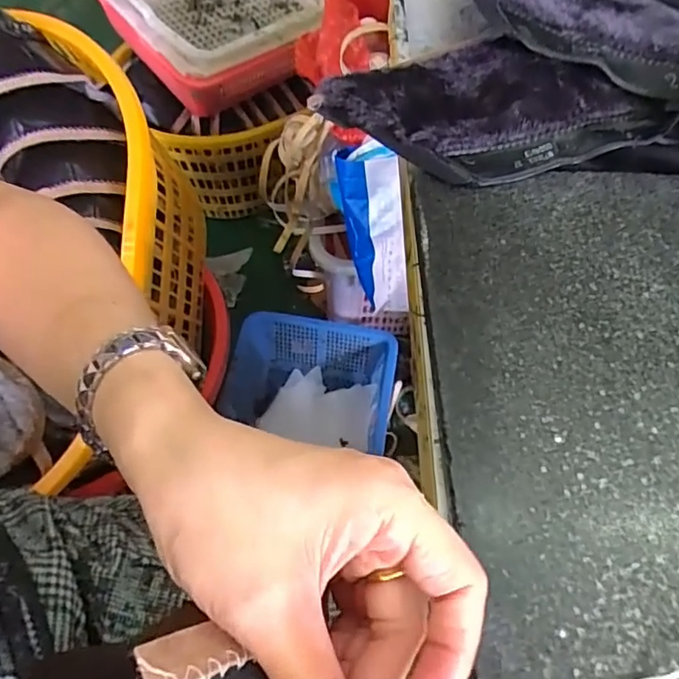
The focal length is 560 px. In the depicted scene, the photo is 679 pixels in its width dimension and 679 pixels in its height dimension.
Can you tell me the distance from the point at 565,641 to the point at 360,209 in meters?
0.58

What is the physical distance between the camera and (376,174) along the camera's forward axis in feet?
2.25

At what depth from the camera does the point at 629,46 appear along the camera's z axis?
387 mm

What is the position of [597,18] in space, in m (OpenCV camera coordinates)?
(0.192, -0.239, 0.386)

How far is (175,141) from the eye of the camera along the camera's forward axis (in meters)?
1.17

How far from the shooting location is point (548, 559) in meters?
0.25

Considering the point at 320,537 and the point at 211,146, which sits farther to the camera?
the point at 211,146

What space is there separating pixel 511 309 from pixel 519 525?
0.12 m

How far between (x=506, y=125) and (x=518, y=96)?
0.077 ft

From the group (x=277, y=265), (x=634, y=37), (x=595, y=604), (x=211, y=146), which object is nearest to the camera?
(x=595, y=604)

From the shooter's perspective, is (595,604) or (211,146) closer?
(595,604)

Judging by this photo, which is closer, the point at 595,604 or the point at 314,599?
the point at 314,599

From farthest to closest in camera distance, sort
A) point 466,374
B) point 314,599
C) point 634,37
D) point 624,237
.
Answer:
1. point 634,37
2. point 624,237
3. point 466,374
4. point 314,599

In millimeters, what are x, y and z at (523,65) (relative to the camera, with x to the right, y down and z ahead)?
(135, -201, 387)

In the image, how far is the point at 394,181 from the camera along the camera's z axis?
2.263 feet

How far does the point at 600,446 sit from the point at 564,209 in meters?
0.16

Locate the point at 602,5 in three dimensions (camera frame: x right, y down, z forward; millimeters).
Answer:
(201, -255, 395)

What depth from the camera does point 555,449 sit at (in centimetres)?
27.9

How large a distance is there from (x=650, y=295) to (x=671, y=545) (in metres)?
0.14

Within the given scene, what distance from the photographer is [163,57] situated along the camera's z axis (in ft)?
3.31

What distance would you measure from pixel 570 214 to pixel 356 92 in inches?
6.94

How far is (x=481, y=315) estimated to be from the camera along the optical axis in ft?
1.05

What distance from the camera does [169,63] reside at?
1.01m
